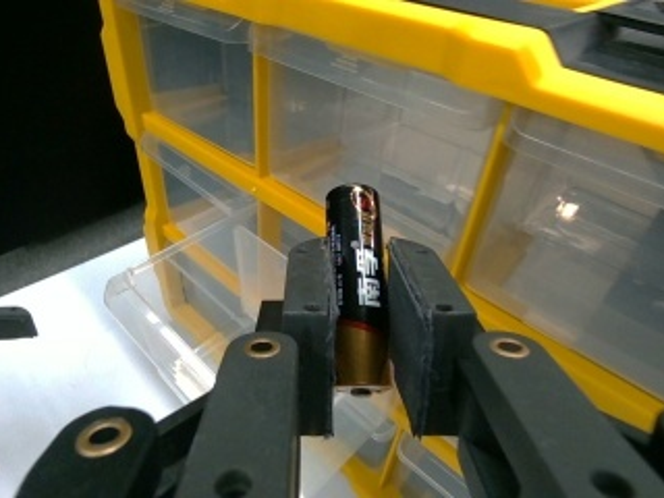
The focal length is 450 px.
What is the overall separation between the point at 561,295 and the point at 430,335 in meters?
0.108

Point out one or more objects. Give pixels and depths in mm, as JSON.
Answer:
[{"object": "battery", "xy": [355, 285], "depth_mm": 104}]

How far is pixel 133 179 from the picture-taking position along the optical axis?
4.678ft

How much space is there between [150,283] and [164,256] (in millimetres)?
15

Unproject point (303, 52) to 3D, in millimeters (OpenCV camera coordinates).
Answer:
(-11, -79, 181)

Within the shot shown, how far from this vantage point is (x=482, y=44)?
0.131 metres

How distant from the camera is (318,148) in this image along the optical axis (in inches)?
8.45

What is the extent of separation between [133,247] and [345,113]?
40.7 centimetres

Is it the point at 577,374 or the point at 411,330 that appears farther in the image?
the point at 577,374

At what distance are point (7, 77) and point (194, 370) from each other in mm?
1175

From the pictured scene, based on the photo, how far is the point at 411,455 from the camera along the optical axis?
0.838 feet

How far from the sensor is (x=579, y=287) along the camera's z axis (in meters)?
0.156

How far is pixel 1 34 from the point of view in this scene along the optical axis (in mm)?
962

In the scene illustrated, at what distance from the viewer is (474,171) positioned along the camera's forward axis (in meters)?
0.163

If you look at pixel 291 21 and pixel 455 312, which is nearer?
pixel 455 312

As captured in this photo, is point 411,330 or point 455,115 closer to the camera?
point 411,330

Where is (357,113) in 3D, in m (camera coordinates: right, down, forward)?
(0.011, -0.057, 0.190)

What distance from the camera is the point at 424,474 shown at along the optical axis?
252mm
